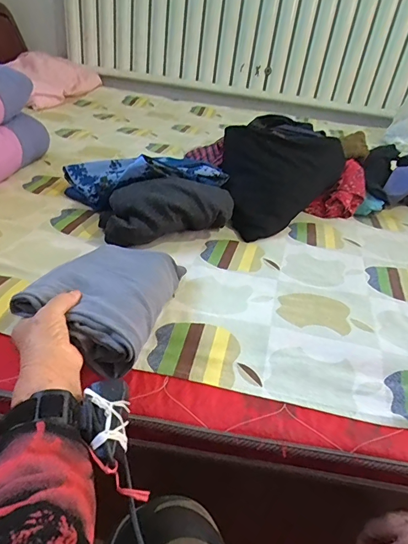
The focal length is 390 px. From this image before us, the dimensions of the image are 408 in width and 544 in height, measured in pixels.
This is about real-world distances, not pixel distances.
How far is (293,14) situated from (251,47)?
24.9 centimetres

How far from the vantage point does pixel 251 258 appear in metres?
0.754

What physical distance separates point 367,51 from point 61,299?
2465 millimetres

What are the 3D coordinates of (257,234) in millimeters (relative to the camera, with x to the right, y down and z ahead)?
(117, -82, 845)

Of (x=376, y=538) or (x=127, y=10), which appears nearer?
(x=376, y=538)

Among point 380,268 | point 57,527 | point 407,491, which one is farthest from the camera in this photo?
point 380,268

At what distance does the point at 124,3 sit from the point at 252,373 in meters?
2.006

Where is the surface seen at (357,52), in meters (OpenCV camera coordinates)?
(0.887, -1.269, 2.235)

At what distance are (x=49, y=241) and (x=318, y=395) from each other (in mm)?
544

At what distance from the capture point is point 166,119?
171.9 centimetres

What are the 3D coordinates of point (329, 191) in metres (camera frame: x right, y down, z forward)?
(0.301, -0.192, 0.926)

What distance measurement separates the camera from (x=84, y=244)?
0.738 meters

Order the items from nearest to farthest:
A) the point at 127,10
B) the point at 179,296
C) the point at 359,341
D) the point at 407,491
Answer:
1. the point at 407,491
2. the point at 359,341
3. the point at 179,296
4. the point at 127,10

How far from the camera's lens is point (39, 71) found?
1.649m

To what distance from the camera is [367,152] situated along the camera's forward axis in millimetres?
1015

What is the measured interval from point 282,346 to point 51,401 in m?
0.327

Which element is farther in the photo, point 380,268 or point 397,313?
point 380,268

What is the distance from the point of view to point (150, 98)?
1788 mm

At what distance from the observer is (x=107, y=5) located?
186.6cm

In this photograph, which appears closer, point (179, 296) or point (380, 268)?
point (179, 296)

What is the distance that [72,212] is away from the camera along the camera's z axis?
844 mm

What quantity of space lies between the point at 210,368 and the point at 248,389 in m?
0.057

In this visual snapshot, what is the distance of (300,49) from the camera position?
200.2 centimetres
